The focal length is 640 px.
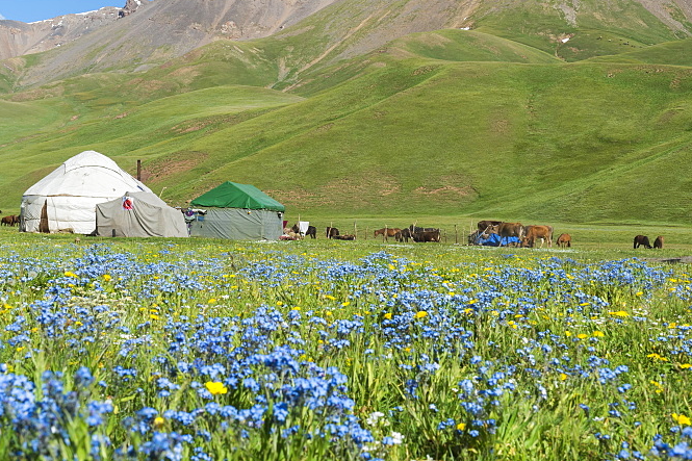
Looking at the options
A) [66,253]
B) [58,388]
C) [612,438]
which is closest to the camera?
[58,388]

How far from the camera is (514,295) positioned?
12017 mm

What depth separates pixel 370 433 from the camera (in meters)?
4.76

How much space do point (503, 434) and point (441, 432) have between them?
1.63 feet

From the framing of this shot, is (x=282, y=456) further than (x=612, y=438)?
No

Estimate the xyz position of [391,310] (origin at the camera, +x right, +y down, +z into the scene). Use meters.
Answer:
(0.66, 1.16, 9.45)

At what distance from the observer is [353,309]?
32.0 feet

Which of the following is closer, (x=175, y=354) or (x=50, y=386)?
(x=50, y=386)

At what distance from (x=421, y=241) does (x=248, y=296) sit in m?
47.6

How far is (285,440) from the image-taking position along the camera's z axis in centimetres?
430

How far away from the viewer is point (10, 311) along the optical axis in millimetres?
8403

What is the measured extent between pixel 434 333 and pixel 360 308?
2956mm

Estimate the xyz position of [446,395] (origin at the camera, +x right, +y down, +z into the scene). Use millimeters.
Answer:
(907, 1494, 5944)

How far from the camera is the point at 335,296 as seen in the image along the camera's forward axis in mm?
11450

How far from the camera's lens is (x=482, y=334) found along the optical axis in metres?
8.16

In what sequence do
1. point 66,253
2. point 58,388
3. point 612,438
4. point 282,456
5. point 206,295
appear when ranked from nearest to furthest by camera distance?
1. point 58,388
2. point 282,456
3. point 612,438
4. point 206,295
5. point 66,253

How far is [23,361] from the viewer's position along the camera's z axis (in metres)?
6.00

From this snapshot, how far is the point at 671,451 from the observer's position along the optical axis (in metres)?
3.85

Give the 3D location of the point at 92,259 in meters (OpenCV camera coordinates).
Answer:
(-6.68, 0.77, 16.66)

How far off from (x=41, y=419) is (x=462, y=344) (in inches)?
208

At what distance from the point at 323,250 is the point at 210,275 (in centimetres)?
1640

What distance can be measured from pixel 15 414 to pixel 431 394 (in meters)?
3.73

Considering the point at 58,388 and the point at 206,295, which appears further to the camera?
the point at 206,295
